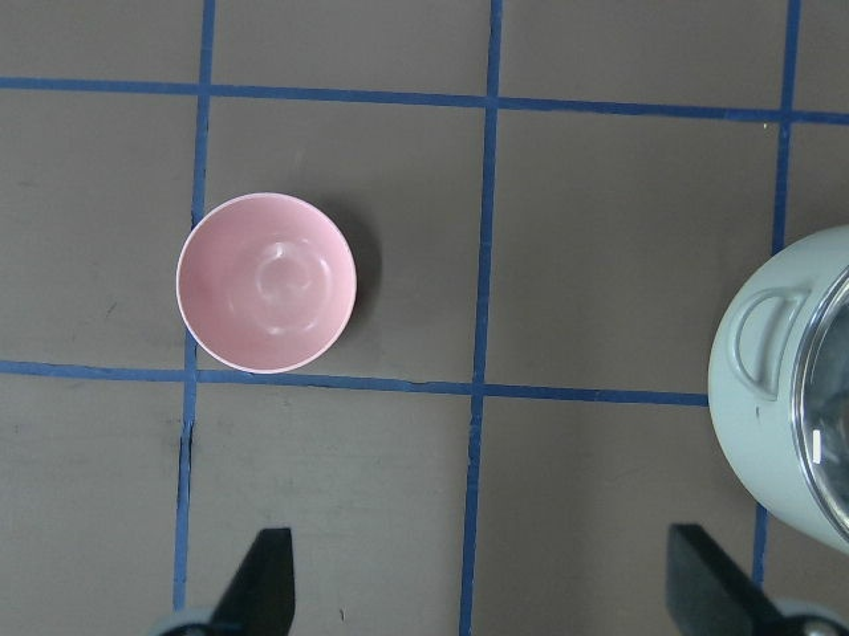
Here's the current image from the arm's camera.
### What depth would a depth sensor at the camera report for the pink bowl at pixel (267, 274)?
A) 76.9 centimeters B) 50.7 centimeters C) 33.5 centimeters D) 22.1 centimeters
B

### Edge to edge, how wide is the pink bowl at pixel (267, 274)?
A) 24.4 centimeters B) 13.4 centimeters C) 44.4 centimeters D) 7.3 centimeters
B

